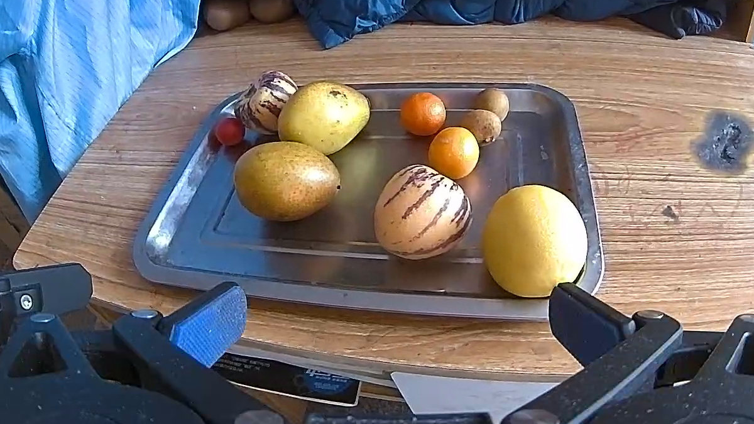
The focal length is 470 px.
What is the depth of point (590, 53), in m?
0.41
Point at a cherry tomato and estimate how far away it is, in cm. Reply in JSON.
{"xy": [229, 130], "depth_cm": 36.2}
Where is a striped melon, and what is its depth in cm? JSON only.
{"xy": [421, 210], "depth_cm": 24.5}
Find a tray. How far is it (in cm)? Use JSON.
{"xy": [198, 238], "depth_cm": 30.5}
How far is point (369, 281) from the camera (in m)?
0.27
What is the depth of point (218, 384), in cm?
6.4
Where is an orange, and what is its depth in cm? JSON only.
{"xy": [453, 152], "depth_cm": 29.9}
